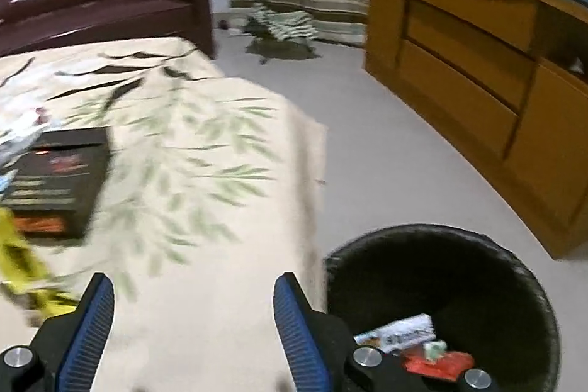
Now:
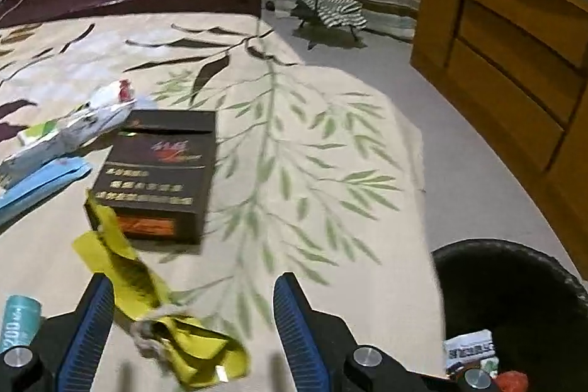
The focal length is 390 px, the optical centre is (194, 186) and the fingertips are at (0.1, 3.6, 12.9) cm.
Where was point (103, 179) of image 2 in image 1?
[9, 190]
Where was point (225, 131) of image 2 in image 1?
[121, 143]
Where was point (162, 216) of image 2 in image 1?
[50, 215]
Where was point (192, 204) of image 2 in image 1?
[73, 203]
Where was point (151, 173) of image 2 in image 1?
[46, 182]
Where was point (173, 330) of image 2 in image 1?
[45, 300]
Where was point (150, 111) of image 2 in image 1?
[55, 132]
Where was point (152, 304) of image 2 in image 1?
[33, 283]
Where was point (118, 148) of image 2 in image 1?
[24, 164]
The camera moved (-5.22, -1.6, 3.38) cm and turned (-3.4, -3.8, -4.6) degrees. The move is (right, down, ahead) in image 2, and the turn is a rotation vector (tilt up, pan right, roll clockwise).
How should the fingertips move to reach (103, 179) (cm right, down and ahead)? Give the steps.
In image 1: (9, 190)
Lens distortion: too large to triangulate
Depth ≈ 19.3 cm
Right of the camera = (x − centre x) × depth ÷ focal length = (103 − 194) × 19.3 ÷ 390 = -4.5 cm
Down from the camera = (y − centre y) × depth ÷ focal length = (179 − 186) × 19.3 ÷ 390 = -0.3 cm
Offset = (right, down, depth) − fingertips = (-4.5, -0.3, 19.3) − (0.1, 3.6, 12.9) = (-4.6, -3.9, 6.4) cm
Between the fingers? no
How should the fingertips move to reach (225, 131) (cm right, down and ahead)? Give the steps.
In image 1: (121, 143)
Lens distortion: small
With the camera's turn undone = (121, 143) rotated by (3.4, 3.8, 4.6) degrees = (152, 115)
Disparity in x = 152 − 225 = -73 px
Pixels from centre = 152 − 194 = -42 px
Depth = (focal length × move right − pixels from centre × move ahead) ÷ disparity = (390 × (-5.22) − (-42) × 3.38) ÷ (-73) = (-2035.8 − (-141.96)) ÷ (-73) = -1893.84 ÷ (-73) = 25.9 cm
Right of the camera = (x − centre x) × depth ÷ focal length = (225 − 194) × 25.9 ÷ 390 = 2.1 cm
Down from the camera = (y − centre y) × depth ÷ focal length = (131 − 186) × 25.9 ÷ 390 = -3.7 cm
Offset = (right, down, depth) − fingertips = (2.1, -3.7, 25.9) − (0.1, 3.6, 12.9) = (2.0, -7.3, 13.0) cm
Between the fingers? no
